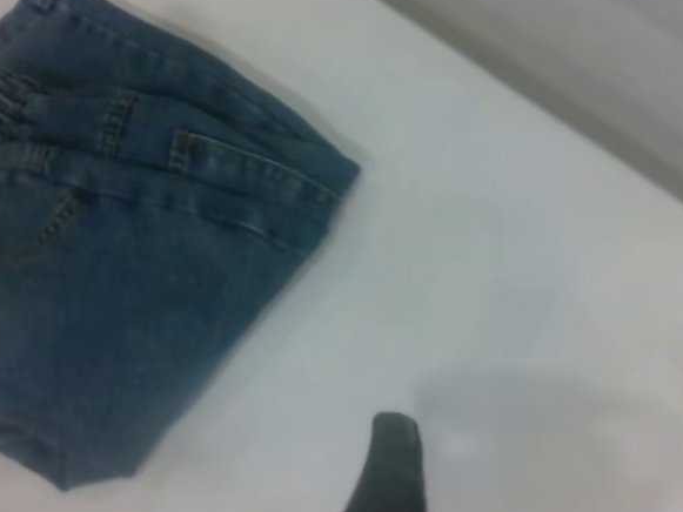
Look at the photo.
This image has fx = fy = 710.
Measure the straight-line distance from the spot at [534, 115] to the spot at [506, 304]. I need it in meters.
Answer: 0.135
Estimate the true distance between the spot at [669, 182] and the spot at [604, 181]. I need it in meters.
Answer: 0.047
What distance separates the spot at [447, 315] from the spot at [1, 422]? I need it in meters.
Answer: 0.289
Depth of the spot at [447, 315] from the viewer? I need it in meters.
Answer: 0.453
How much distance separates the camera from the spot at [1, 422]? I need it in meters.
Answer: 0.449
